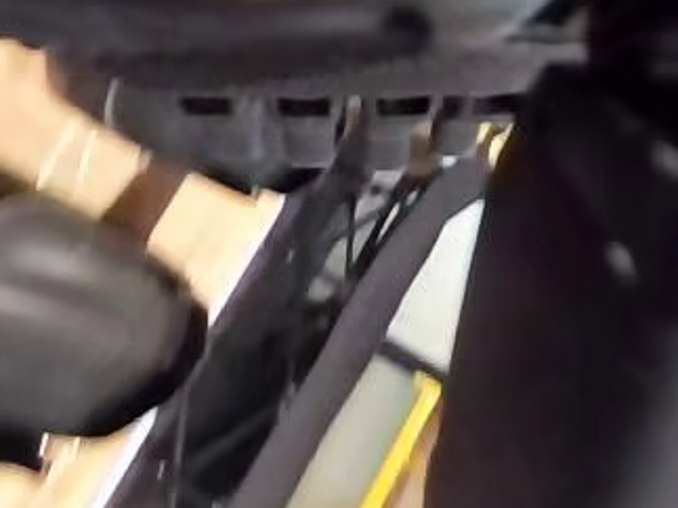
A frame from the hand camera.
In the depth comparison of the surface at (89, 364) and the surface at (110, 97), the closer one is the surface at (110, 97).
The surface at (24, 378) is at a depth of thirty-seven centimetres.
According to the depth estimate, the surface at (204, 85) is seven centimetres from the camera.
